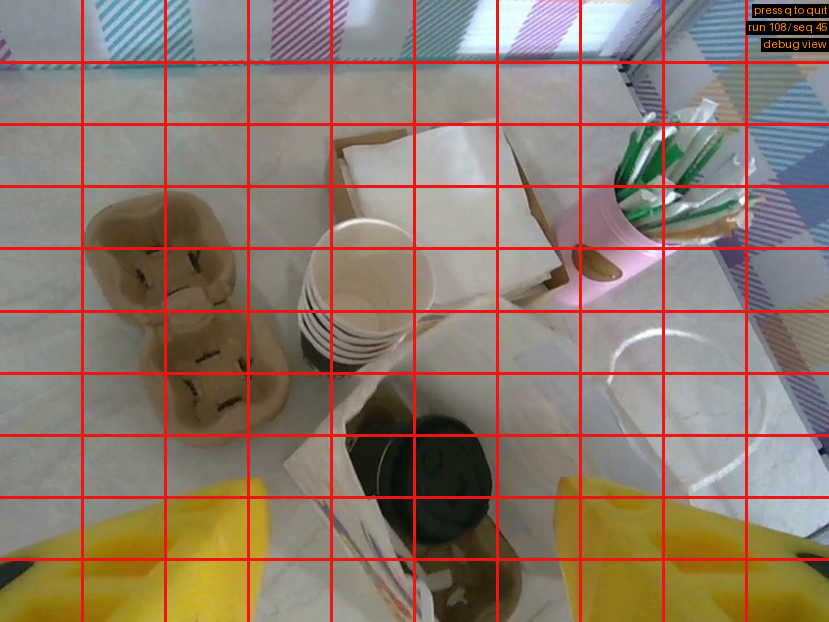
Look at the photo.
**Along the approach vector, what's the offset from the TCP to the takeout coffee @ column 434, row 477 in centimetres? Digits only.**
19.0

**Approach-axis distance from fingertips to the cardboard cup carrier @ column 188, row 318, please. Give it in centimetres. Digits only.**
29.8

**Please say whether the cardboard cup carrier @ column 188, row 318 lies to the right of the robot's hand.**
no

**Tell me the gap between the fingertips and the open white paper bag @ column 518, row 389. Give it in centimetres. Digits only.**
24.3

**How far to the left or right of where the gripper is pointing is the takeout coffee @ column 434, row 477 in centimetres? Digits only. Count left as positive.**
-1.8

